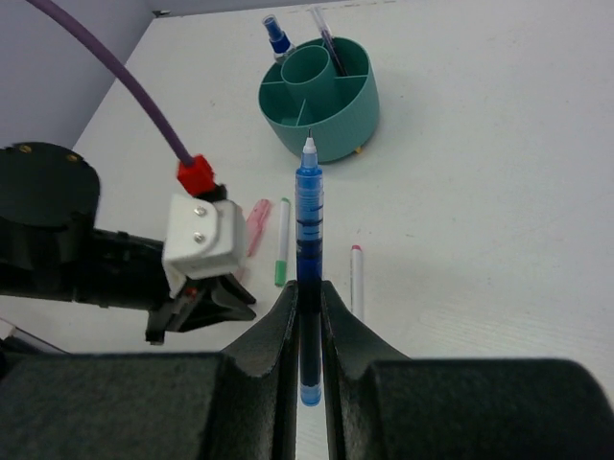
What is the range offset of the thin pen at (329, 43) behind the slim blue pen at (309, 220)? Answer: 0.353 m
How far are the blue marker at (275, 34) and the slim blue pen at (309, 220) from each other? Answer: 0.408 m
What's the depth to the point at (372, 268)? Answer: 0.442 m
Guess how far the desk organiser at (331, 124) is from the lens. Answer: 0.440 m
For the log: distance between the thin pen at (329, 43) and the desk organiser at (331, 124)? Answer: 0.123 m
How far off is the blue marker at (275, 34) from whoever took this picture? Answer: 0.454 m
